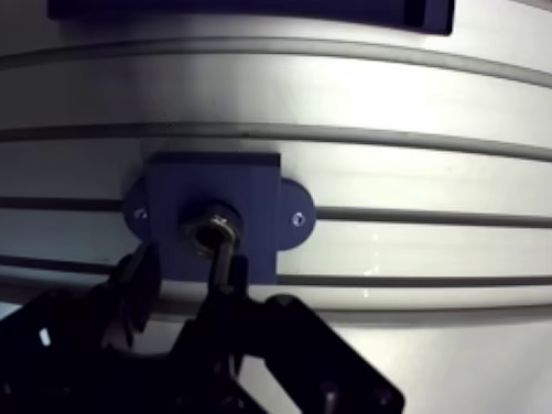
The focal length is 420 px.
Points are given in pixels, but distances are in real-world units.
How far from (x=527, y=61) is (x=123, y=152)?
257mm

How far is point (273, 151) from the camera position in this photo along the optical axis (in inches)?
9.66

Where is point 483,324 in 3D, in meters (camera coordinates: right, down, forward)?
(0.158, 0.088, 0.285)

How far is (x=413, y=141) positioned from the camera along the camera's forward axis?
0.245 meters

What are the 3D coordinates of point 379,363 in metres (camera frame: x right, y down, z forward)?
(0.079, 0.119, 0.299)

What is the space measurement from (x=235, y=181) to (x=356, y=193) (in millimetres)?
76

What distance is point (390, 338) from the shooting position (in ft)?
0.946

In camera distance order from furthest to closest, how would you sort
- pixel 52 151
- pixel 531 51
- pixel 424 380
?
pixel 424 380 > pixel 52 151 > pixel 531 51

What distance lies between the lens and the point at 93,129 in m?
0.245

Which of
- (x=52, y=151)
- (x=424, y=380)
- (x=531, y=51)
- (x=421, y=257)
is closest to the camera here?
(x=531, y=51)

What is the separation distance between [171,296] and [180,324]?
0.068 feet

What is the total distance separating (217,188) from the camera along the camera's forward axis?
0.753 feet

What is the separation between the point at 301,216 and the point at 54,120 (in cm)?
16.7

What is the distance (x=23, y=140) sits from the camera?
0.794ft

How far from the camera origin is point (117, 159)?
24.7 centimetres

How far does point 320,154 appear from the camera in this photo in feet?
0.808

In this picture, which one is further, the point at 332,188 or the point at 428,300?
the point at 428,300

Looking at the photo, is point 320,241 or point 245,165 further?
point 320,241

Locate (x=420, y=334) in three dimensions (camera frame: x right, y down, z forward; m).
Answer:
(0.106, 0.092, 0.286)

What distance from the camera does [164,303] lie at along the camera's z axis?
0.289 m

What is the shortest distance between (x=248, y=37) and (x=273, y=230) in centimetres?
11.0

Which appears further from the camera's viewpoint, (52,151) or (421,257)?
(421,257)

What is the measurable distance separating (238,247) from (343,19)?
0.450 feet
